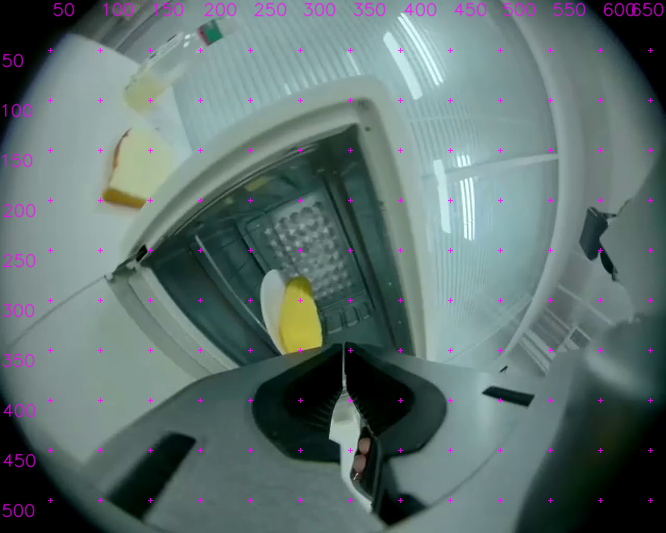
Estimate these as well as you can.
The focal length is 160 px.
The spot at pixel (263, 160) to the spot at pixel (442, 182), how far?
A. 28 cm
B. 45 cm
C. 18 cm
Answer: B
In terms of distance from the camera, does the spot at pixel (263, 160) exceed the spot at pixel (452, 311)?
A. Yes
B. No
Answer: B
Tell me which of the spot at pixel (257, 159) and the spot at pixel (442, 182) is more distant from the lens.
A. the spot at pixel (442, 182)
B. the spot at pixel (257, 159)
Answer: A
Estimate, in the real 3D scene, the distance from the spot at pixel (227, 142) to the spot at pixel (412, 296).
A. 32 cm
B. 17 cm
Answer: B
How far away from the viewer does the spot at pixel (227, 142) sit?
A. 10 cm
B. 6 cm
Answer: B
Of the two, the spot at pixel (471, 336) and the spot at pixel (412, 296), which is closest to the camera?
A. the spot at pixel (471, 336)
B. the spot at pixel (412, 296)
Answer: B
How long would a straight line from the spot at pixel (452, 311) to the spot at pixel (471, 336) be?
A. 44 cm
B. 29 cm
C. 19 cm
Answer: A
